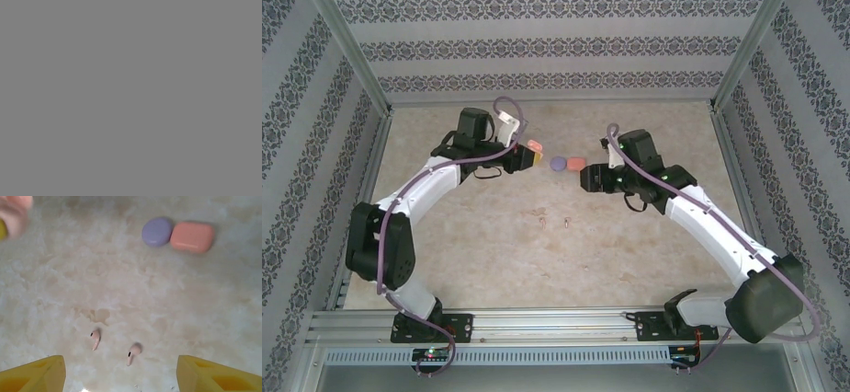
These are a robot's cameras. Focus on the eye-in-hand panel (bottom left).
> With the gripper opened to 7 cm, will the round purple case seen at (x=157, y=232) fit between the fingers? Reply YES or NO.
YES
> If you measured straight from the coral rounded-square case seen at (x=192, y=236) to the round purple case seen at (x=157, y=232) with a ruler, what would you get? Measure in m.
0.054
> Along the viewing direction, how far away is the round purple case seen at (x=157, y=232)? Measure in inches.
11.9
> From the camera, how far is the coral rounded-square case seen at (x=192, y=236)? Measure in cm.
27.8
